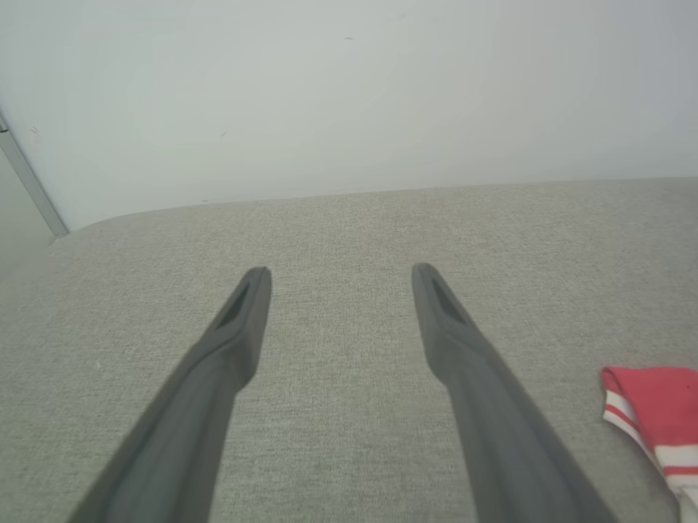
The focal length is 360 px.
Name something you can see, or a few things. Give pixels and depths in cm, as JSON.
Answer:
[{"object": "pale wall", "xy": [361, 95], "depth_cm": 52.3}]

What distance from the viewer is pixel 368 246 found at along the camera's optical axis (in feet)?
1.038

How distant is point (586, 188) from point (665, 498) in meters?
0.341

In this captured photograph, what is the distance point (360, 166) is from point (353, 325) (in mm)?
400

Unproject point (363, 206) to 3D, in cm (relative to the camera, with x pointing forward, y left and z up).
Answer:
(40.0, -1.7, 6.2)

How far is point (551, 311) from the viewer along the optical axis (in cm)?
23.3

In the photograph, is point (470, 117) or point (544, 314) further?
point (470, 117)

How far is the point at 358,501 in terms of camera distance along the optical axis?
0.523ft

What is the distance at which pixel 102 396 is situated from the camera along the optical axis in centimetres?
21.4

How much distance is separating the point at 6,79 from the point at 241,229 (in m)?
0.509

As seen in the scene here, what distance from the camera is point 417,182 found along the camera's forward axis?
1.954ft

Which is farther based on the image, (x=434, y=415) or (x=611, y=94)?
(x=611, y=94)

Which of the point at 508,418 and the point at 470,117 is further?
the point at 470,117

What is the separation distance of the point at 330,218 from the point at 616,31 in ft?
1.602

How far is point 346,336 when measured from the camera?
233 millimetres

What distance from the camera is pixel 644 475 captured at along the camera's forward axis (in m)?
0.155

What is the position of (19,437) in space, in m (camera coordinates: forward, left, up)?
(0.198, 0.185, -0.100)

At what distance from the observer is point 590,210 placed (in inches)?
13.53
